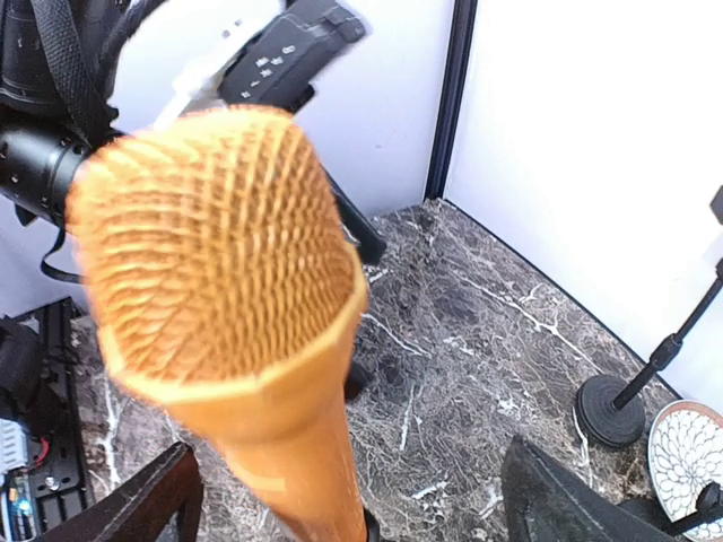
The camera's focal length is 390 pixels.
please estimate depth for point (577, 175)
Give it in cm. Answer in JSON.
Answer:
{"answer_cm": 51.4}
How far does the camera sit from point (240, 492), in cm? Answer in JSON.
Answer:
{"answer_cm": 32.7}
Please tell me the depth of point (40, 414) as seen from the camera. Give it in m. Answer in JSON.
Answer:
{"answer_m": 0.302}
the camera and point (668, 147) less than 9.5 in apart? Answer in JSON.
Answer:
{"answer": false}
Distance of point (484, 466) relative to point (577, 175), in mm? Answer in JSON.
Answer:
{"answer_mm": 439}
